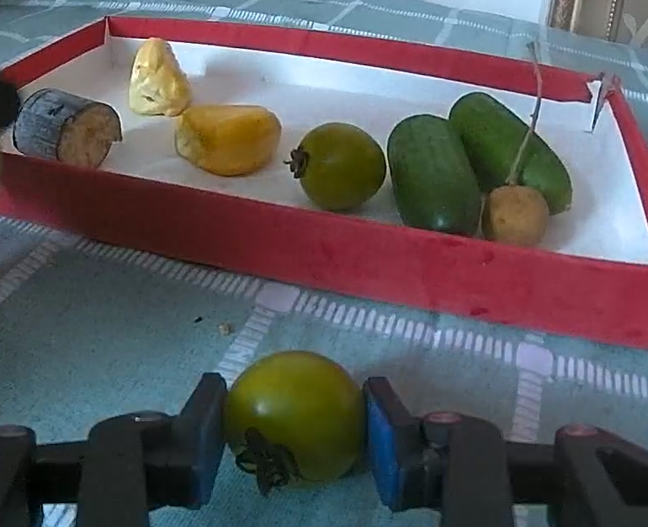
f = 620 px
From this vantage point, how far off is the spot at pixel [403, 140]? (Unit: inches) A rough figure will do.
Roughly 10in from the viewpoint.
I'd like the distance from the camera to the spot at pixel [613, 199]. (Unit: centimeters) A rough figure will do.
Roughly 27cm.
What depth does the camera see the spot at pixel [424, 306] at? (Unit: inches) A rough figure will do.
Roughly 8in.
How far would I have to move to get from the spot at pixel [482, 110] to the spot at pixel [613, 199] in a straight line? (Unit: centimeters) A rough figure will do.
About 8cm, straight-line.
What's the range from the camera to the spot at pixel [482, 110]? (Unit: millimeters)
270mm or so.
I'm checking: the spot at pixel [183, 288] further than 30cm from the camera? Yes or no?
no
